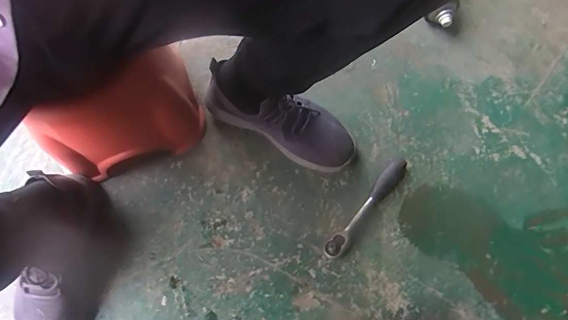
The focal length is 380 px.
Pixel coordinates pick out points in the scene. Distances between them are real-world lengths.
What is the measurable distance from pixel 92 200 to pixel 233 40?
37.5cm

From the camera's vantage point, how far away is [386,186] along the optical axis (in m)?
0.60

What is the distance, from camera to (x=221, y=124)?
67.0cm

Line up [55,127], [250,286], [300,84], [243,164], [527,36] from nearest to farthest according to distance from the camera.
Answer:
[300,84] < [55,127] < [250,286] < [243,164] < [527,36]

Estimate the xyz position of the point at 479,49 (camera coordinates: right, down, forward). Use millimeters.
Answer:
(360, -204, 703)

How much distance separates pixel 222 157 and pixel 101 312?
0.29 m

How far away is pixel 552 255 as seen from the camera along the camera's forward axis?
0.56 meters

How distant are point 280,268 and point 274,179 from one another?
0.465ft

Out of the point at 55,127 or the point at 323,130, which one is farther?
the point at 323,130

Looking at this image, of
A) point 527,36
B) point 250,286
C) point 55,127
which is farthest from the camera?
point 527,36

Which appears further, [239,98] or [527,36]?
[527,36]

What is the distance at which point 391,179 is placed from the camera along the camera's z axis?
606 millimetres

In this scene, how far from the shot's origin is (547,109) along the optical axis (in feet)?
2.11

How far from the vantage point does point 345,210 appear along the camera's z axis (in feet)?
1.99

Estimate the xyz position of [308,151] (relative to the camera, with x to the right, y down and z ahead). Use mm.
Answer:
(37, -13, 596)

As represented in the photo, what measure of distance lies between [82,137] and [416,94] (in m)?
0.53

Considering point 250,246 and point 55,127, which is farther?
point 250,246

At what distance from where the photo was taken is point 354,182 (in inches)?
24.18

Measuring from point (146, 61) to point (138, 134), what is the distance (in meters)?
0.11

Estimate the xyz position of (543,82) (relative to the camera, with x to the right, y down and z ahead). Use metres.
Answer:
(0.445, -0.134, 0.656)

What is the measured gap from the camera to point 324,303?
0.56m

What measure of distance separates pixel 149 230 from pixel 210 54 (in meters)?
0.34

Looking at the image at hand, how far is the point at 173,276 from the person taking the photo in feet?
1.91
